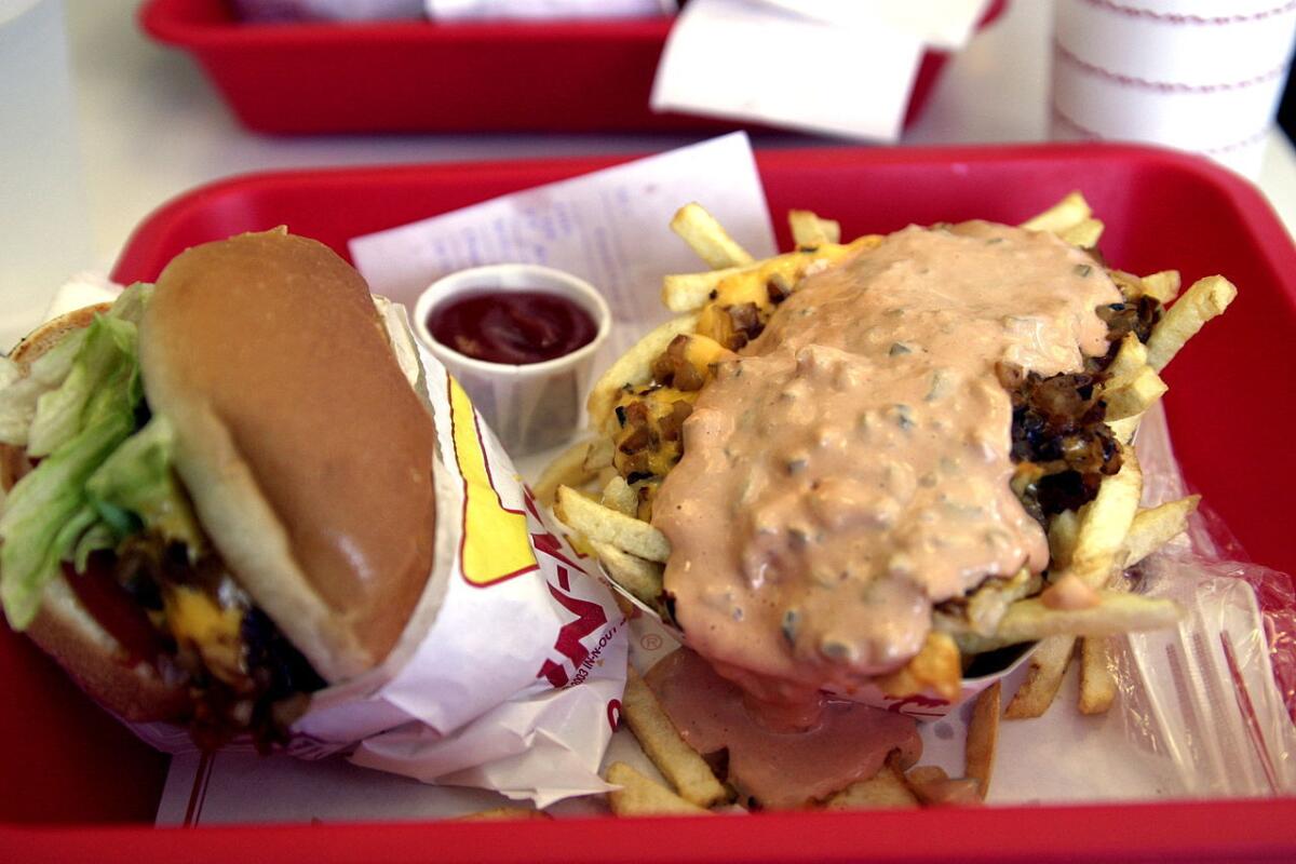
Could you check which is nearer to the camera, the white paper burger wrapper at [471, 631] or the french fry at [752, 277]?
The white paper burger wrapper.
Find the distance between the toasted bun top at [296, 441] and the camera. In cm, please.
~33.7 centimeters.
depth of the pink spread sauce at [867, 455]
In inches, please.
~14.3 inches.
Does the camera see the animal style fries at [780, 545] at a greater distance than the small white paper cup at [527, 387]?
Nope.
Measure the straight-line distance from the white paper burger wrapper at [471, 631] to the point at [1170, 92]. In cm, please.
~27.5 centimeters.
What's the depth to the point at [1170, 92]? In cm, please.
~50.4 centimeters.
